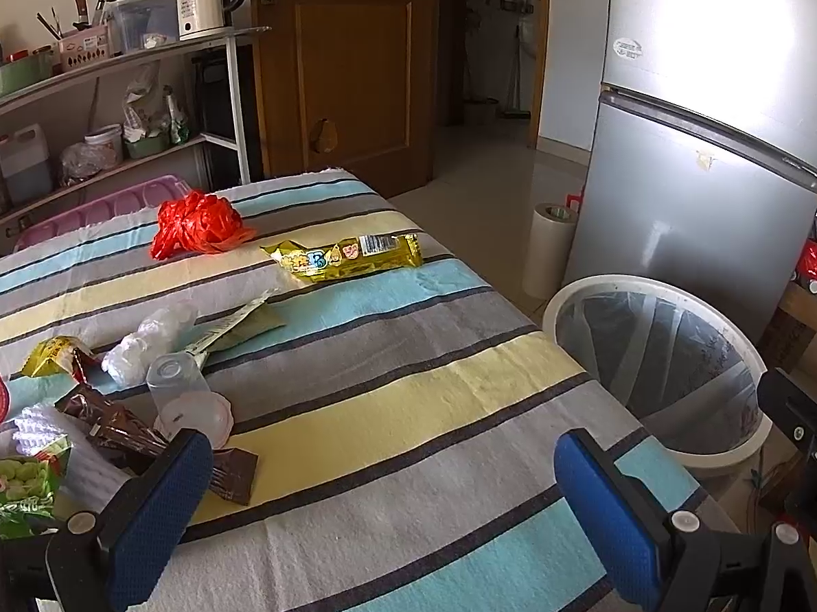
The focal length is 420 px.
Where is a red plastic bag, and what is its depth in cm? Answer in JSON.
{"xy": [197, 222], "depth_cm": 31.2}
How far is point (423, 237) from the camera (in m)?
0.370
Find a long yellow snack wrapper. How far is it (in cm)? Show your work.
Location: (353, 256)
Endpoints: (278, 262), (420, 253)
Size in the image = √((420 − 278)² + (262 − 253)²) = 142 px
Actual size ≈ 10.7 cm
Distance = focal length × actual size / size in the image = 420 × 10.7 / 142 = 31.6 cm
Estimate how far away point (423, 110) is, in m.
1.584
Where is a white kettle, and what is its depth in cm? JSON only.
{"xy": [204, 2], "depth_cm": 74.1}
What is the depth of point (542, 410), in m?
0.211
